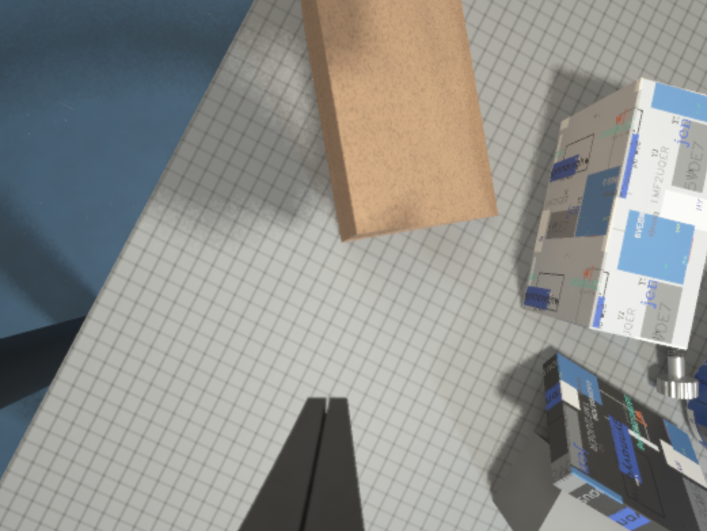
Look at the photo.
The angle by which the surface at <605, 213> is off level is 89 degrees.
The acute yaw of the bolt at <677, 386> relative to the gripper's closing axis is 87 degrees.
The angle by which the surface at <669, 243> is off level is 0 degrees.
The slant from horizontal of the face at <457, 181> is 55 degrees.
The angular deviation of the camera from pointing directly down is 4 degrees.
